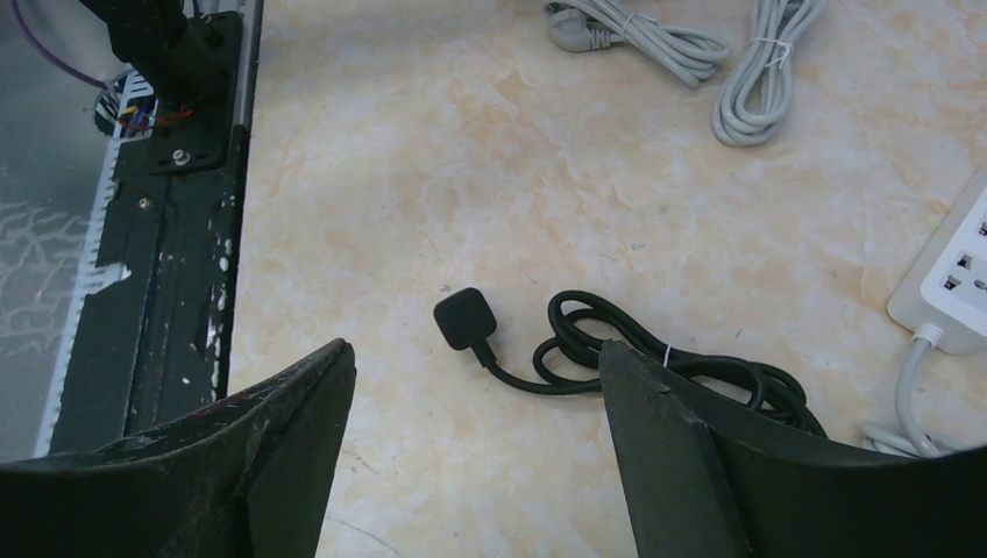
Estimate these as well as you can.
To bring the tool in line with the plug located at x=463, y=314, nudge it left.
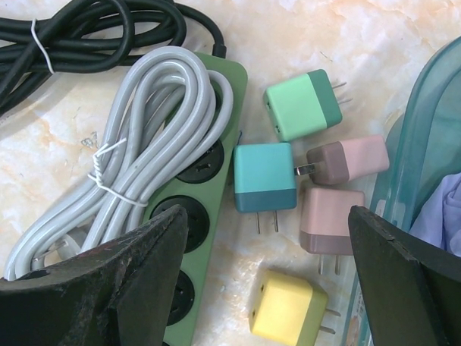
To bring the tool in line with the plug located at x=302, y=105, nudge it right.
